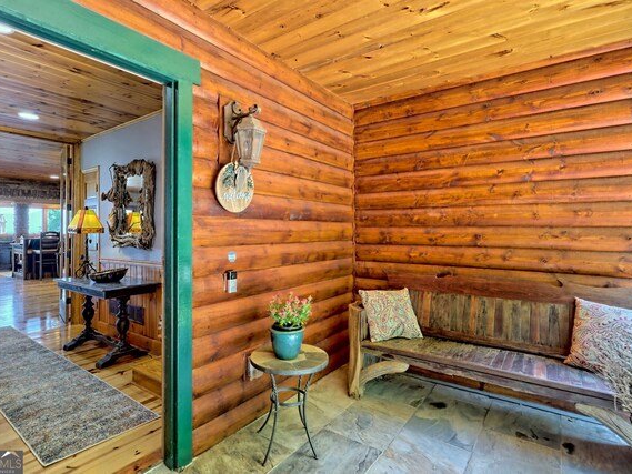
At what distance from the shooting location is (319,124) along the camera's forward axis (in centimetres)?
329

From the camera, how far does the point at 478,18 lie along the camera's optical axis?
2278mm

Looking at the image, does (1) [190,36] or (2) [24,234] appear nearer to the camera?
(1) [190,36]

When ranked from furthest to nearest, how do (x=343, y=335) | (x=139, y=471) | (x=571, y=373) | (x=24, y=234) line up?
(x=24, y=234) > (x=343, y=335) > (x=571, y=373) > (x=139, y=471)

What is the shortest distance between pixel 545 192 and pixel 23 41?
4.05 metres

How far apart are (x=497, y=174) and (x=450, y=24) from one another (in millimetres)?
1308

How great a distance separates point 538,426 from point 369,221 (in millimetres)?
2184

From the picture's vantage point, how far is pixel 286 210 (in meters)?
2.86

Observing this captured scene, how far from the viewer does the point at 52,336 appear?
14.5 feet

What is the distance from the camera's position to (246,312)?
8.15 ft

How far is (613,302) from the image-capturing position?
2534 mm

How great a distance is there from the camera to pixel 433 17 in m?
2.25

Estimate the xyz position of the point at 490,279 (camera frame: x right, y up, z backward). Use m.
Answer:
(1.47, -0.36, -3.03)

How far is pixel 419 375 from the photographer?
11.0 ft

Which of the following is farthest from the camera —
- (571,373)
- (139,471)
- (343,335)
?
(343,335)

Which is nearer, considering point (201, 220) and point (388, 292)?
point (201, 220)

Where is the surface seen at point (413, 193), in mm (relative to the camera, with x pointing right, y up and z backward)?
(948, 422, -3479)

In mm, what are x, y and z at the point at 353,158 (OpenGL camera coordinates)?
(404, 850, -3837)

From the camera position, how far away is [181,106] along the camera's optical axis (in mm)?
2025

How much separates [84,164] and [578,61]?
5.74 m

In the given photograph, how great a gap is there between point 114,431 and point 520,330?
120 inches

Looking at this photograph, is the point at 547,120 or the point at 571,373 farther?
the point at 547,120

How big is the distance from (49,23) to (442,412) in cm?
331
